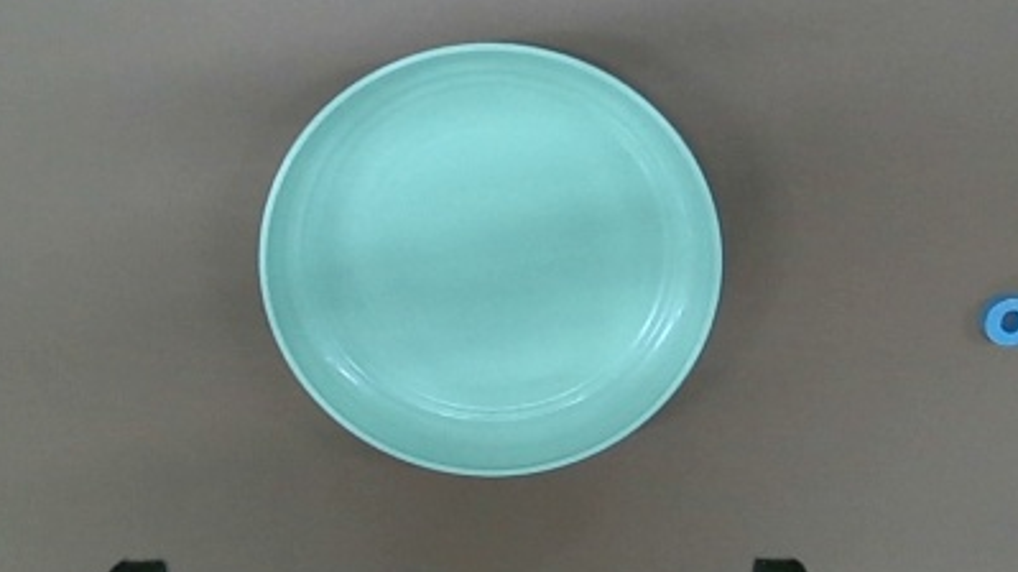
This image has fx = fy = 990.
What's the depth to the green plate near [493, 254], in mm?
About 443mm

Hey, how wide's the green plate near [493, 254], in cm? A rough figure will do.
About 20cm

